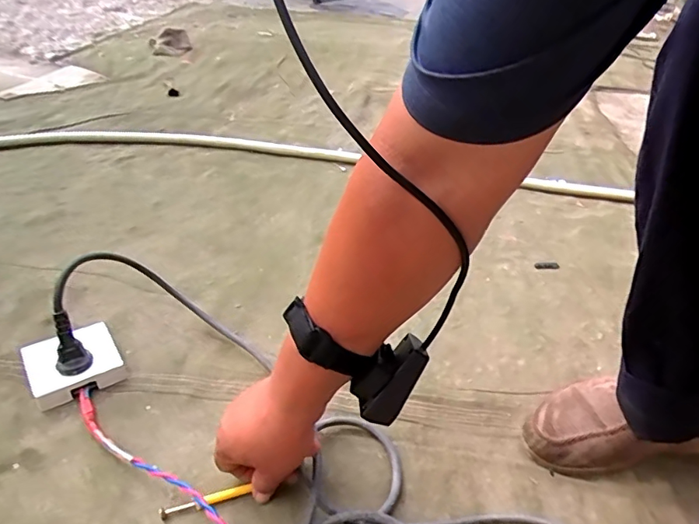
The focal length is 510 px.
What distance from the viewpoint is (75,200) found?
909mm

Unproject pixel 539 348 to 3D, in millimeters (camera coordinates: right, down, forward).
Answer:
(246, 112, 635)

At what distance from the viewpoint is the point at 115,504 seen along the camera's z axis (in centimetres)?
46.3

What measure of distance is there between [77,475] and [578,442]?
18.82 inches

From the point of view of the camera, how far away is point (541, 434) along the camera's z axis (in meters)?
0.500

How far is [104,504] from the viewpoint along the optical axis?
18.22 inches

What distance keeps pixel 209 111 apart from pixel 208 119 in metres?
0.072

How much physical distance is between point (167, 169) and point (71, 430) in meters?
0.650

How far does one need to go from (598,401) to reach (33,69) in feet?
5.734

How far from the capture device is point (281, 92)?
1527 mm

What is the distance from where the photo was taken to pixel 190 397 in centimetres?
56.3

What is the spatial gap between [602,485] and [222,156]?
0.935m

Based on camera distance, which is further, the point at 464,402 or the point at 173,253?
the point at 173,253

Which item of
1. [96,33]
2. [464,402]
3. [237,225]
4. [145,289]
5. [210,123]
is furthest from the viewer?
[96,33]

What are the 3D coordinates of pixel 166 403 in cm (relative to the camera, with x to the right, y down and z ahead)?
(-19.3, 15.0, 55.6)

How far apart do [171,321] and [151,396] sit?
0.134m

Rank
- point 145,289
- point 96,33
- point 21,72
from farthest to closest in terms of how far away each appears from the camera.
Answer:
point 96,33 → point 21,72 → point 145,289

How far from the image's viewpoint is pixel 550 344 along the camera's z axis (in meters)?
0.642

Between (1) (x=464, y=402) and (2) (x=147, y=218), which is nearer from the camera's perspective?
(1) (x=464, y=402)

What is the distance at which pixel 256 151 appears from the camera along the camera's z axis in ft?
3.801

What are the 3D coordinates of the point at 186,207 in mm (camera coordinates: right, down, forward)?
(-284, -96, 911)

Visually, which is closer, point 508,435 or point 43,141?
point 508,435

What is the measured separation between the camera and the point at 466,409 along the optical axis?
55.7 cm
